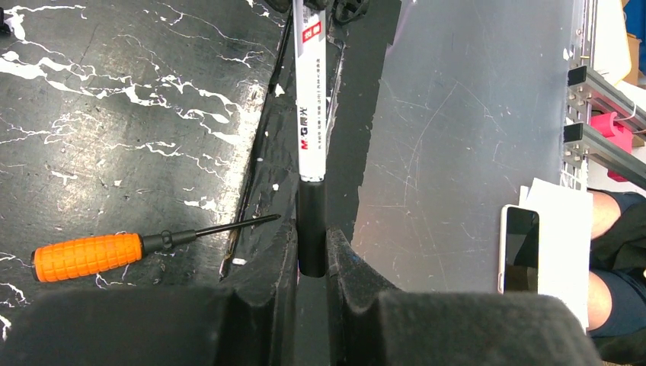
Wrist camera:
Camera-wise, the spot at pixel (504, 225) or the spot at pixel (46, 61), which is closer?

The spot at pixel (46, 61)

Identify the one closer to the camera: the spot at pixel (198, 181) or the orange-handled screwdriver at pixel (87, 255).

The orange-handled screwdriver at pixel (87, 255)

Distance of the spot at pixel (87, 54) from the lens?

0.25 meters

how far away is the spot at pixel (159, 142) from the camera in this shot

0.27 meters

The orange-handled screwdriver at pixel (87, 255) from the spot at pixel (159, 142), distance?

0.10 meters

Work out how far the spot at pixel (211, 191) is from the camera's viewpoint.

0.29 meters

